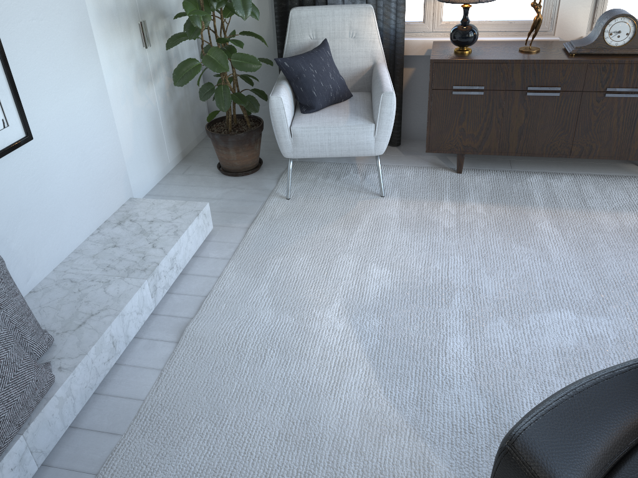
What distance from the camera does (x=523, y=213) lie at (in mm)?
2531

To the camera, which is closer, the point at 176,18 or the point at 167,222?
the point at 167,222

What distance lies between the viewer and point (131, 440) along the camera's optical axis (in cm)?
155

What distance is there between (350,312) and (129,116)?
1498mm

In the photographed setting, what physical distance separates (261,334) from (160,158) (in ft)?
4.84

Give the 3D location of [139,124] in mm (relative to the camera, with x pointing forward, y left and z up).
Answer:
(2763, 900, 465)

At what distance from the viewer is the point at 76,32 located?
6.89 ft

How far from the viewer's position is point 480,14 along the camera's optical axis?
2.95m

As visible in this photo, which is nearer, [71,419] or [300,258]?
[71,419]

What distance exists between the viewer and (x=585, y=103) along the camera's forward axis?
2572mm

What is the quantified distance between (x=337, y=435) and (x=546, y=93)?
1880 mm

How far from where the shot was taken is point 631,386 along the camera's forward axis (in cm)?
110

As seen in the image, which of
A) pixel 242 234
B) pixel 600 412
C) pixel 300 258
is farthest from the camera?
pixel 242 234

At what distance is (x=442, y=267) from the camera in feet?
7.17

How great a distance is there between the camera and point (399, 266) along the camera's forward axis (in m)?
2.21

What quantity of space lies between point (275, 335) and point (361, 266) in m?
0.51

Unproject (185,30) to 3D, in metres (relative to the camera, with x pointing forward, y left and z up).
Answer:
(2.62, 0.63, 0.89)

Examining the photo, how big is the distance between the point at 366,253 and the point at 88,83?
1307mm

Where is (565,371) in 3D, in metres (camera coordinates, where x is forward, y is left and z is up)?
(1.69, -0.75, -0.47)

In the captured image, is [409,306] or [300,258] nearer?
[409,306]

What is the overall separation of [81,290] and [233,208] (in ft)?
3.08

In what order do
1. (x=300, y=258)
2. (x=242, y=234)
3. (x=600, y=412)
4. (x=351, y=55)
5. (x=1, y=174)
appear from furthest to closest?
(x=351, y=55)
(x=242, y=234)
(x=300, y=258)
(x=1, y=174)
(x=600, y=412)

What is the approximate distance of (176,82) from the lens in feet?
8.59
